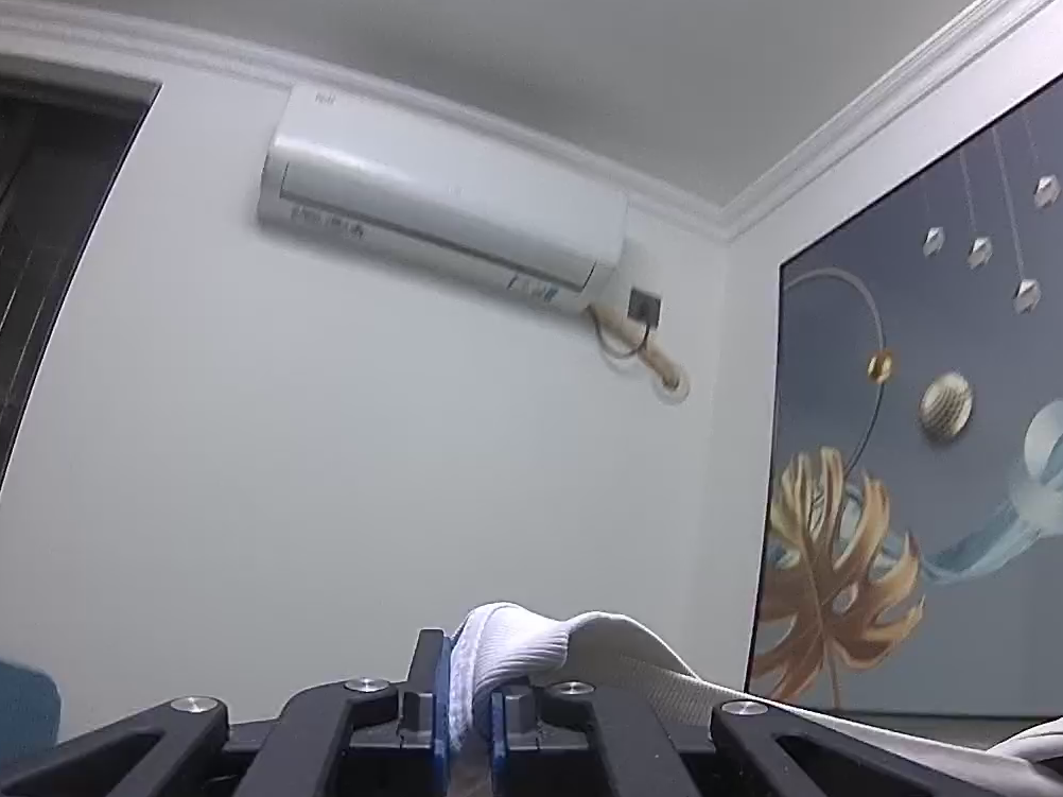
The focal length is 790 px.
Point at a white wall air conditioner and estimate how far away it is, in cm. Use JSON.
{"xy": [415, 189], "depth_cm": 166.0}
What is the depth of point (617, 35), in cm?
154.8
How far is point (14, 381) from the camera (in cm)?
160.6
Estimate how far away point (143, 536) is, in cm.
155.6
